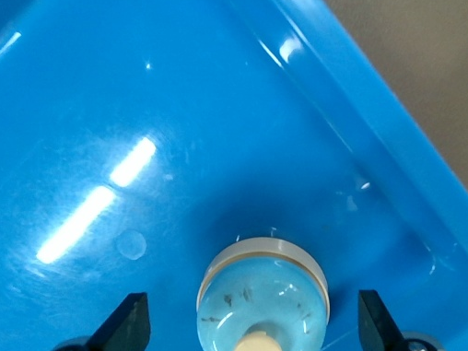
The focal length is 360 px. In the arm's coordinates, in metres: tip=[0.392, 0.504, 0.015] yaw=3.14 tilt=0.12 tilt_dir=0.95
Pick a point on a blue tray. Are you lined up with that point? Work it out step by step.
Blue tray: at (164, 83)
Spot straight below the gripper: (253, 297)
Offset right in the picture ≈ -0.039 m
Offset up in the picture ≈ 0.096 m
Picture right, in the arm's axes = (cos(yaw), sin(yaw)) = (cos(3.14), sin(3.14)) = (-1.000, 0.002)
Picture up, in the arm's axes = (-sin(yaw), cos(yaw)) = (-0.002, -1.000)
Move = offset right × picture right + offset up × picture up = -0.039 × (-1.000, 0.002) + 0.096 × (-0.002, -1.000) = (0.039, -0.096) m
Goal = tip + move = (0.392, 0.504) + (0.039, -0.096) = (0.431, 0.408) m
Length of the move = √(0.039² + (-0.096)²) = 0.104 m
Lined up (within 0.02 m)? 0.104 ≥ 0.02, so no
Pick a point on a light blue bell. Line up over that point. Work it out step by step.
Light blue bell: at (261, 314)
Spot straight below the gripper: (253, 297)
Offset right in the picture ≈ 0.006 m
Offset up in the picture ≈ 0.007 m (measured in the arm's xy plane; from this camera angle, the point appears below the landing spot)
Picture right, in the arm's axes = (cos(yaw), sin(yaw)) = (cos(3.14), sin(3.14)) = (-1.000, 0.002)
Picture up, in the arm's axes = (-sin(yaw), cos(yaw)) = (-0.002, -1.000)
Move = offset right × picture right + offset up × picture up = 0.006 × (-1.000, 0.002) + 0.007 × (-0.002, -1.000) = (-0.006, -0.007) m
Goal = tip + move = (0.392, 0.504) + (-0.006, -0.007) = (0.386, 0.497) m
Length of the move = √((-0.006)² + (-0.007)²) = 0.009 m
Lined up to begin with (within 0.02 m)? 0.009 < 0.02, so yes
